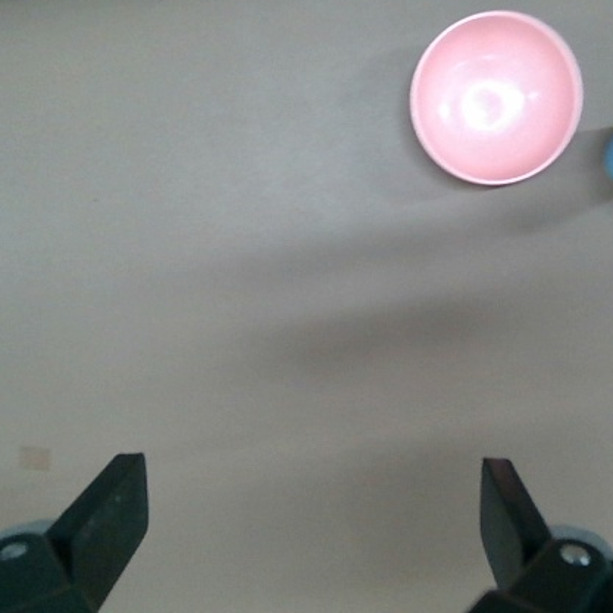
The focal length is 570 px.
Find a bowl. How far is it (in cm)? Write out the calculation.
Pixel: (497, 91)
Endpoints: (496, 11), (496, 184)
Apparent size = 184 - 11 = 173 px
Physical size ~ 13.8 cm
Distance = focal length * physical size / apparent size = 570 * 13.8 / 173 = 45.5 cm
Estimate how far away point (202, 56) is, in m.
0.506
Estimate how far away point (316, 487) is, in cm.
55.2
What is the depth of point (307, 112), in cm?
51.1
